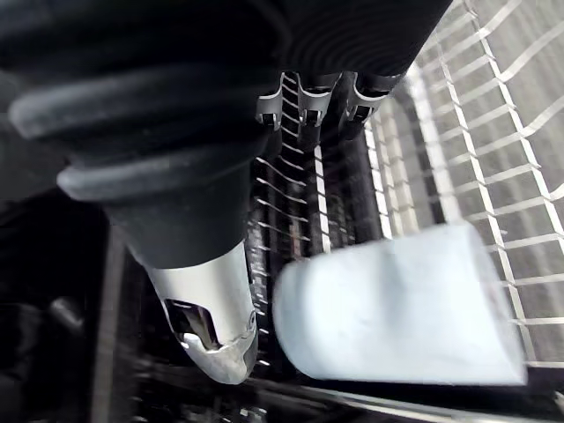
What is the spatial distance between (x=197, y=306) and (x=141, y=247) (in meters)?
0.024

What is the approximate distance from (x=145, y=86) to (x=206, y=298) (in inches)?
2.17

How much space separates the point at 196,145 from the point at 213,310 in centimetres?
4.9

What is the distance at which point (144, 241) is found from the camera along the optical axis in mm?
65

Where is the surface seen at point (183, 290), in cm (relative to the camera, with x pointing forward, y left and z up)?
(7.5, 2.5, -1.9)

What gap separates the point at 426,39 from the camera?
0.240 ft

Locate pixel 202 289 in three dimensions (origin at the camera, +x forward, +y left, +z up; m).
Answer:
(0.075, 0.020, -0.019)

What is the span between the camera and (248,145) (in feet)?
0.201

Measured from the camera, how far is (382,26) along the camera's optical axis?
0.206 ft

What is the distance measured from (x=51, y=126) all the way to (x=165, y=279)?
0.142 ft

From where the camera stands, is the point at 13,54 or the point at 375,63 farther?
the point at 375,63

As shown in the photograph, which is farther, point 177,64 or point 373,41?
point 373,41

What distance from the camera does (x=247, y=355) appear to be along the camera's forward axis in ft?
0.326

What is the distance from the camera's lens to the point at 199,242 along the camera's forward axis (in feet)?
0.218

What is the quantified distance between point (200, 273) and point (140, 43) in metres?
0.052

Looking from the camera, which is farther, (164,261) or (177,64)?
(164,261)

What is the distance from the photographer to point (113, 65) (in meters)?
0.043

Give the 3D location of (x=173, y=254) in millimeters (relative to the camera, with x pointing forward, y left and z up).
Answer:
(67, 25, -8)

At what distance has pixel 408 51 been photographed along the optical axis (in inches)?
2.86

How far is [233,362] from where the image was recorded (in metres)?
0.096
